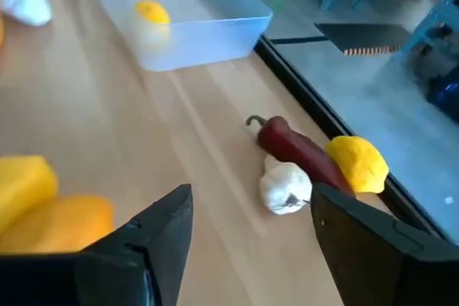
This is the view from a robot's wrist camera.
the lemon seen at (357, 157) grasp width: 4.3 cm
closest between the lemon seen at (357, 157) and the garlic bulb seen at (285, 182): The garlic bulb
the chili pepper depth value: 28.0 cm
the lemon seen at (357, 157) end-to-end length: 6.9 cm
